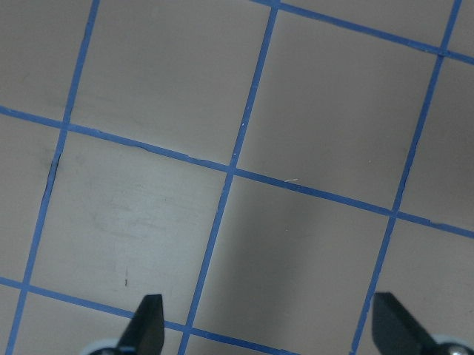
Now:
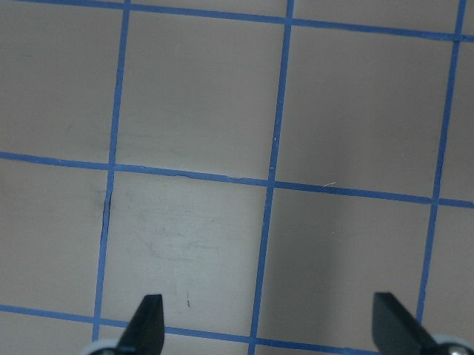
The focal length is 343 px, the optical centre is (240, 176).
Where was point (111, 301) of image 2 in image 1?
[43, 268]
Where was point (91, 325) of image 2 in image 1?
[18, 290]
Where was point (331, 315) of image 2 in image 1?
[272, 314]
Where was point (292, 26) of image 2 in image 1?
[279, 11]
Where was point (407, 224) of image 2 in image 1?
[363, 233]
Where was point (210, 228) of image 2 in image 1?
[161, 206]
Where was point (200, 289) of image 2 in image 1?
[140, 269]
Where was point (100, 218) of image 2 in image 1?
[44, 179]
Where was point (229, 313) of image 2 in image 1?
[168, 298]
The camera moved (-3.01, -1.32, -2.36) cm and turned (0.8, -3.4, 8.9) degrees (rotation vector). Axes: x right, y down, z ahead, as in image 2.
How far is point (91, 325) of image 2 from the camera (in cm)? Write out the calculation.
Match in image 1: (18, 290)
Lens distortion: small
With the camera's turn undone = (18, 290) rotated by (-0.8, 3.4, -8.9) degrees = (64, 322)
Shift in x = 64 - 91 = -27 px
Pixels from centre = 64 - 240 = -176 px
Depth = (focal length · move right - pixels from centre · move ahead) / shift = (343 · (-3.01) - (-176) · (-2.36)) / (-27) = (-1032.43 - 415.36) / (-27) = -1447.79 / (-27) = 53.6 cm
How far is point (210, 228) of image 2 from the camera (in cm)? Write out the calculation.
Match in image 1: (161, 206)
Lens distortion: small
With the camera's turn undone = (161, 206) rotated by (-0.8, 3.4, -8.9) degrees = (188, 221)
Shift in x = 188 - 210 = -22 px
Pixels from centre = 188 - 240 = -52 px
Depth = (focal length · move right - pixels from centre · move ahead) / shift = (343 · (-3.01) - (-52) · (-2.36)) / (-22) = (-1032.43 - 122.72) / (-22) = -1155.15 / (-22) = 52.5 cm
